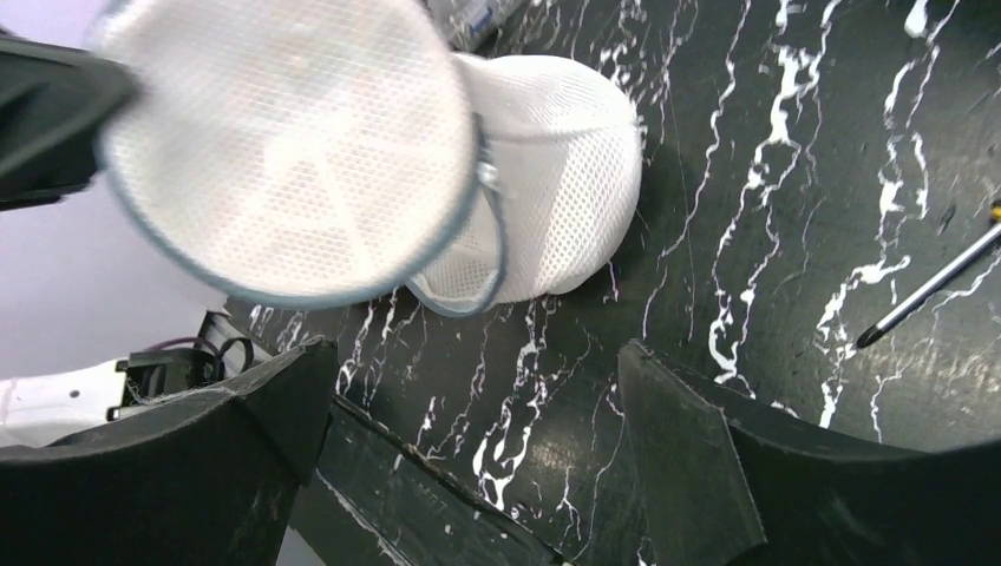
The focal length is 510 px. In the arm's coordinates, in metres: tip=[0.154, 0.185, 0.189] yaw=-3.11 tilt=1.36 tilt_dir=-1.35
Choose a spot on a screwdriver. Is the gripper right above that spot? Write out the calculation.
Screwdriver: at (915, 300)
Going straight down, the gripper lands at: (703, 418)
Gap right in the picture ≈ 0.103 m
Gap up in the picture ≈ 0.039 m
Picture right, in the arm's axes = (cos(yaw), sin(yaw)) = (cos(-3.11), sin(-3.11)) = (-1.000, -0.032)
Picture up, in the arm's axes = (-sin(yaw), cos(yaw)) = (0.032, -1.000)
Move = gap right × picture right + gap up × picture up = 0.103 × (-1.000, -0.032) + 0.039 × (0.032, -1.000) = (-0.102, -0.042) m
New position = tip + move = (0.154, 0.185) + (-0.102, -0.042) = (0.052, 0.143) m
Distance to move = √((-0.102)² + (-0.042)²) = 0.110 m
Lined up (within 0.02 m)? 0.110 ≥ 0.02, so no
